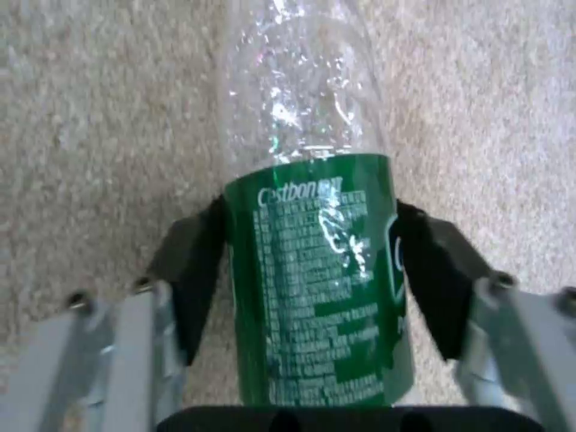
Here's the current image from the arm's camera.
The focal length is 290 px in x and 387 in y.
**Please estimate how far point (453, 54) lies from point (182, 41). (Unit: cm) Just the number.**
19.0

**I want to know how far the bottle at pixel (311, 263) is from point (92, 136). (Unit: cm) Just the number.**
8.8

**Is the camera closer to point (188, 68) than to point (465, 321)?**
no

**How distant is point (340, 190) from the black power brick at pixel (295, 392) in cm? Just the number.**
no black power brick visible

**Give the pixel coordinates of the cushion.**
cushion not visible

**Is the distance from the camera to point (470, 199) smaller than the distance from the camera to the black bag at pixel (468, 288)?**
not in view

